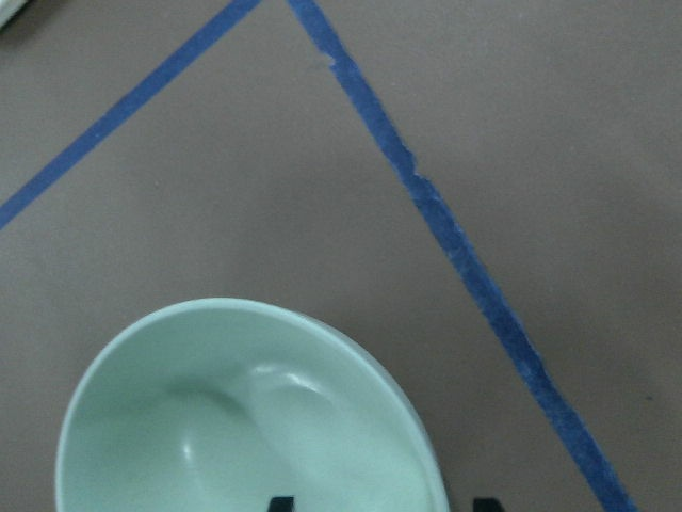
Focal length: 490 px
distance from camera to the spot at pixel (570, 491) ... 17 cm.
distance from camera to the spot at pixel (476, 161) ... 18 cm.
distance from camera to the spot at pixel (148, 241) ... 22 cm.
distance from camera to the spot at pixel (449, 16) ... 18 cm.
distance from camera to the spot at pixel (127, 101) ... 23 cm.
